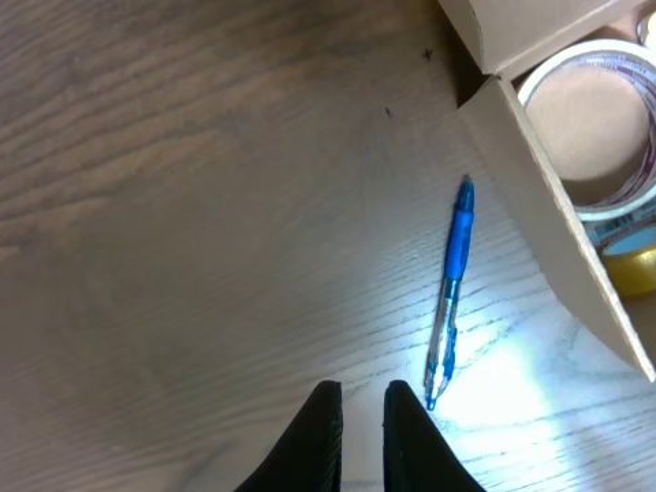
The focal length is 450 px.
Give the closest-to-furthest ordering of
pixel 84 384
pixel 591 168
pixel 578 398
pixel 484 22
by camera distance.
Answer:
pixel 484 22 < pixel 591 168 < pixel 578 398 < pixel 84 384

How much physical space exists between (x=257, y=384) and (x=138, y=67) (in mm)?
212

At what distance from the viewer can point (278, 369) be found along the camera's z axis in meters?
0.297

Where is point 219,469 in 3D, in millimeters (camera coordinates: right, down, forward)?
(-76, 159, 319)

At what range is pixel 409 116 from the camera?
0.254 metres

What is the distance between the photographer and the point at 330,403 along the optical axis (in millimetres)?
80

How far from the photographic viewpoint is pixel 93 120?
0.283 m

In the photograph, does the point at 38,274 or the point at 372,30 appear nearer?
the point at 372,30

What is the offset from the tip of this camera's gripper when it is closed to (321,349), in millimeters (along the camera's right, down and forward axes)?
(-9, 33, 195)

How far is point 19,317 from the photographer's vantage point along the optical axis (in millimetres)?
319

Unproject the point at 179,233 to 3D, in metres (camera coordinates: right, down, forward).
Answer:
(-0.093, -0.008, 0.289)

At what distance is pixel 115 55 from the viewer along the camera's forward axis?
273 millimetres

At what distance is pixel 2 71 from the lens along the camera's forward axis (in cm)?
28.6

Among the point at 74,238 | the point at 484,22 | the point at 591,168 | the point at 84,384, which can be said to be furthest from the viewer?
the point at 84,384

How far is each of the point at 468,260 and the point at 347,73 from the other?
0.131 meters

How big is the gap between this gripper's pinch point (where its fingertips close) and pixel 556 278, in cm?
17.8

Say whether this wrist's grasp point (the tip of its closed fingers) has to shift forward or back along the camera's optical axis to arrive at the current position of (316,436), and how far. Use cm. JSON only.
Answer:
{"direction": "back", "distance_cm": 2.7}

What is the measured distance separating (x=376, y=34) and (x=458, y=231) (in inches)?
4.76

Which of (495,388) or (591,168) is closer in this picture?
(591,168)

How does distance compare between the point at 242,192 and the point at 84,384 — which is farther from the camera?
the point at 84,384

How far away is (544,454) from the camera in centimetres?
28.0

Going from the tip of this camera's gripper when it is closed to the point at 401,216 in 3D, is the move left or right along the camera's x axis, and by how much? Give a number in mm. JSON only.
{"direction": "right", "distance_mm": 38}

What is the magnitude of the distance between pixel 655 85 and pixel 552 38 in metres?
0.111

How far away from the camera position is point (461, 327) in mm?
272

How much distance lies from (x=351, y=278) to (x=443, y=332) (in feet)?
0.220

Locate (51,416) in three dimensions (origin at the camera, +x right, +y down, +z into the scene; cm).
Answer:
(-19.9, 12.3, 33.2)

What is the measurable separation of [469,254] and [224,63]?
184 millimetres
